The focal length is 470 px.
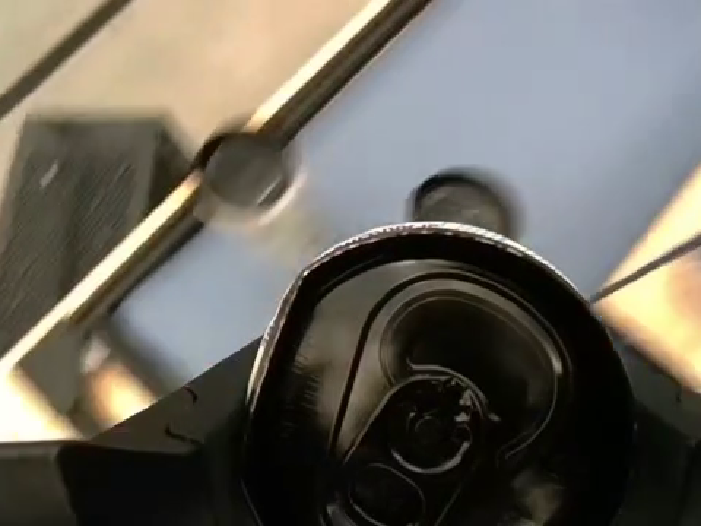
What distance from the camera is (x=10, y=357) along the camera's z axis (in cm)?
36.0

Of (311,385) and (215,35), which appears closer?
(311,385)

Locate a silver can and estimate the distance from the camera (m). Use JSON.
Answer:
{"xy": [443, 379], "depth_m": 0.071}

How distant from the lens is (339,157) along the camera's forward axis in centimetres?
40.9

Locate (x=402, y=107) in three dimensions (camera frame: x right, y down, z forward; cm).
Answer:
(4.7, -13.8, 42.0)

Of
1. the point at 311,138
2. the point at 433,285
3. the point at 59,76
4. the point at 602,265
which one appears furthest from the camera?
the point at 59,76

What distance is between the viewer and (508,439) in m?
0.069

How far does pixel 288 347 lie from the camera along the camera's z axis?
0.240ft

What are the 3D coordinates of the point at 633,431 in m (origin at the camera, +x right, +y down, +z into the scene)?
(0.043, 0.026, 0.069)

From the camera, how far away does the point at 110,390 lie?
357 millimetres

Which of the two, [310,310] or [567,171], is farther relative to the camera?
[567,171]

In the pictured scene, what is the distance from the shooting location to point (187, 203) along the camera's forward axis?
0.386 metres

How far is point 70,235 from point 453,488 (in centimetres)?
74.2

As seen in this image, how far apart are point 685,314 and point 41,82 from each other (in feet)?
5.728

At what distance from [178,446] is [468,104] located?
1.358ft

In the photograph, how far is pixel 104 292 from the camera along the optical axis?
0.372 metres

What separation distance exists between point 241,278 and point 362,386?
1.055ft

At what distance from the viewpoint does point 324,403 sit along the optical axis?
73 mm
